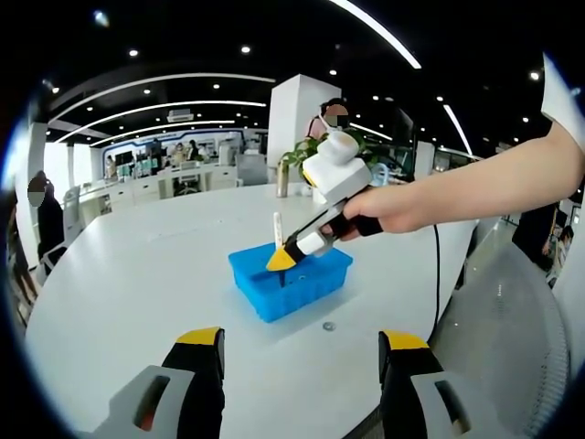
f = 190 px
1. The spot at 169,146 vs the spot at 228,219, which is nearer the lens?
spot at 228,219
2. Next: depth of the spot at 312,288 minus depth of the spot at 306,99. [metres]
-2.26
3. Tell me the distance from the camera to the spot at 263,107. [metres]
4.10
